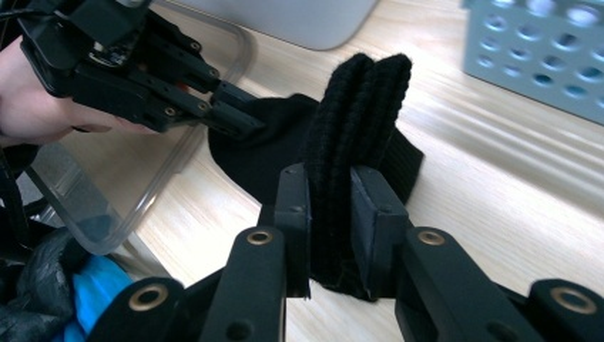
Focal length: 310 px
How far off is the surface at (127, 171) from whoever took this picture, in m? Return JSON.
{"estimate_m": 0.28}
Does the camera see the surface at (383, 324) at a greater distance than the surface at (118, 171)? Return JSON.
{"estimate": false}
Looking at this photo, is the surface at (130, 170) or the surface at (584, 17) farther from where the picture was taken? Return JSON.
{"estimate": "surface at (130, 170)"}
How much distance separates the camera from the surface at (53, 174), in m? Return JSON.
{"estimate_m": 0.31}
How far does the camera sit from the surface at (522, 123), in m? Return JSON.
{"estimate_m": 0.18}
